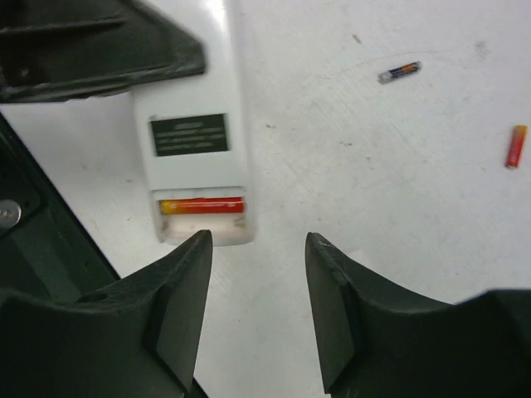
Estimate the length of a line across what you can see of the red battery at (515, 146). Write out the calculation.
True size ≈ 4.4 cm
Endpoints: (511, 167), (521, 125)
Apparent size = √((521 - 511)² + (167 - 125)²) = 43 px
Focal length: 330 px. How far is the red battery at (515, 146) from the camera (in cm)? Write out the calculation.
Depth = focal length · true size / apparent size = 330 · 4.4 / 43 = 33.8 cm
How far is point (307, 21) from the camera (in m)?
0.34
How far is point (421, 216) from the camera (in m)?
0.33
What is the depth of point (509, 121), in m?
0.33
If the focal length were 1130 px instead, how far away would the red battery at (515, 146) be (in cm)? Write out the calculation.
Depth = focal length · true size / apparent size = 1130 · 4.4 / 43 = 115.6 cm
